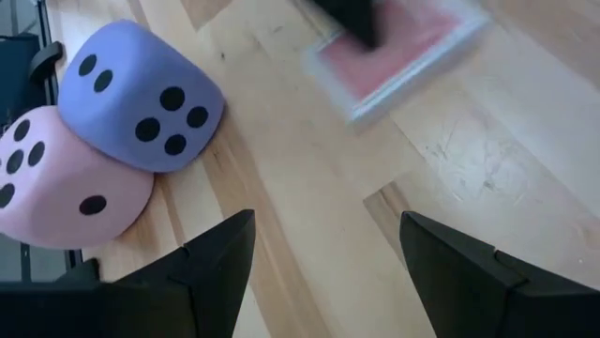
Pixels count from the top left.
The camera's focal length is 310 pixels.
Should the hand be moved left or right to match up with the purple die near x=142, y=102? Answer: It's left for the purple die near x=142, y=102.
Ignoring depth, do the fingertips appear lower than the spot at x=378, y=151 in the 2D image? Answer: Yes.
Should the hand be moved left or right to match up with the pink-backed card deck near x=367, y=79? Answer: It's right for the pink-backed card deck near x=367, y=79.
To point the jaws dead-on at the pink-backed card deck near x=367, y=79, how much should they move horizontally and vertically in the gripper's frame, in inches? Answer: Move the gripper 1.4in to the right and 1.6in up.
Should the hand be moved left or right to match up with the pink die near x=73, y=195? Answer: It's left for the pink die near x=73, y=195.
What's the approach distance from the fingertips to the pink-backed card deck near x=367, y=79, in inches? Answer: The pink-backed card deck near x=367, y=79 is 4.7in ahead.
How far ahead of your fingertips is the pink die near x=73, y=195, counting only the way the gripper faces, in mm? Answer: 84mm along the approach axis.
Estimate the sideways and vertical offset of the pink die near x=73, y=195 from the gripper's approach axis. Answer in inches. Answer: The in-plane displacement from the gripper axis to the pink die near x=73, y=195 amounts to 6.3in to the left and 1.2in down.
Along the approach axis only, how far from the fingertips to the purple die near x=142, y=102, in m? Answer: 0.093m from the fingertips.
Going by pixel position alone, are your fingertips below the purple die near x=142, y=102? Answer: Yes.
